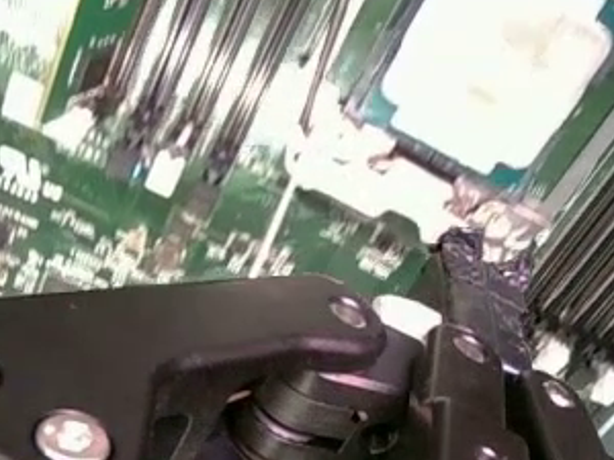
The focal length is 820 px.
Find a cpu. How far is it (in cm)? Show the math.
Position in the image: (492, 43)
Opposite edges: (420, 10), (572, 109)
Size in pixels = √((572 - 420)² + (109 - 10)²) = 181 px
Physical size ≈ 4.3 cm
Distance = focal length × physical size / size in pixels = 820 × 4.3 / 181 = 19.5 cm
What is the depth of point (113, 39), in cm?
18.1
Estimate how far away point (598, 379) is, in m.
0.23
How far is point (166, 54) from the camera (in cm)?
19.3
